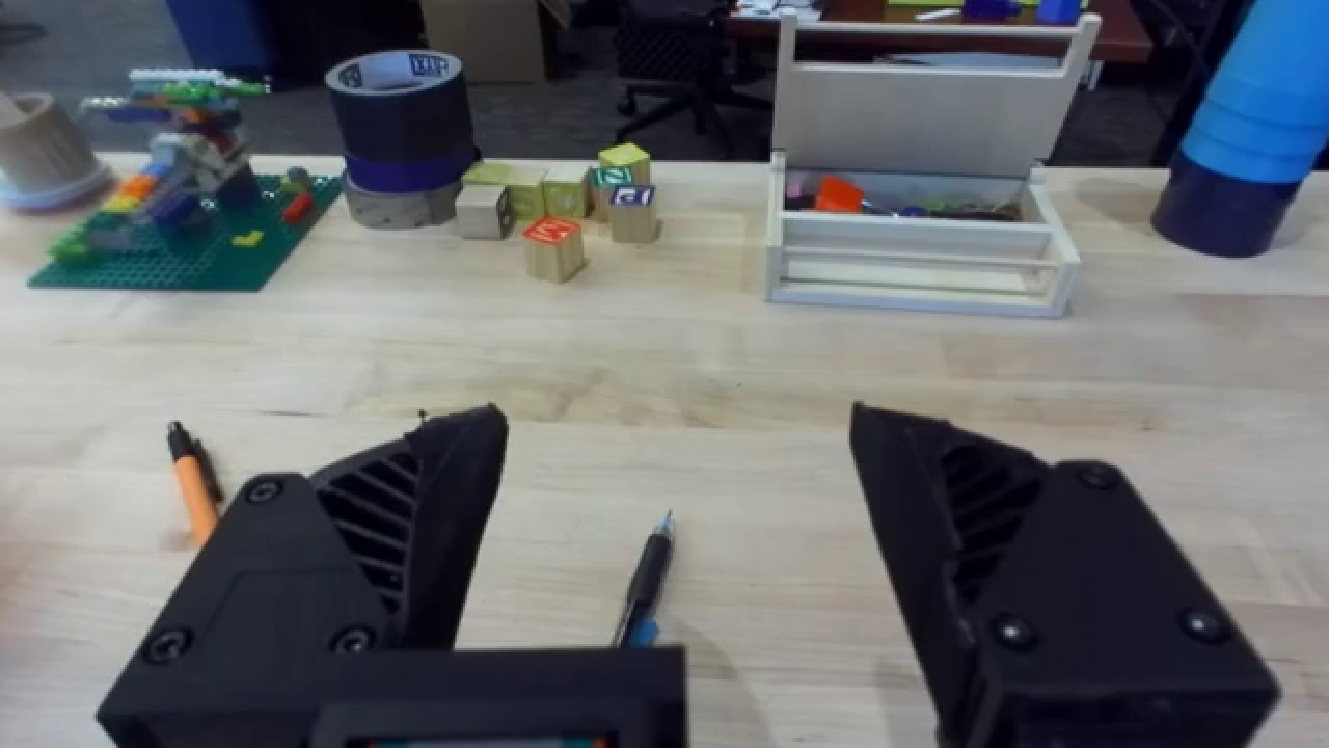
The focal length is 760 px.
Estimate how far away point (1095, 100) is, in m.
2.90
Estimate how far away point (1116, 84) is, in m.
3.02
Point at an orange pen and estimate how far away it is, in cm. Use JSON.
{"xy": [187, 449], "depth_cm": 38.2}
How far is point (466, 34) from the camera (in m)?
3.01
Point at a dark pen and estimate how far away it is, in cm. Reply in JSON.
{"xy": [653, 568], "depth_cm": 32.2}
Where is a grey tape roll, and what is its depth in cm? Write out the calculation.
Location: (426, 121)
Edge pixels: (336, 117), (465, 95)
Apparent size = sqrt((465 - 336)^2 + (117 - 95)^2) = 131 px
True size: about 8.8 cm
Depth = focal length * true size / apparent size = 760 * 8.8 / 131 = 51.1 cm
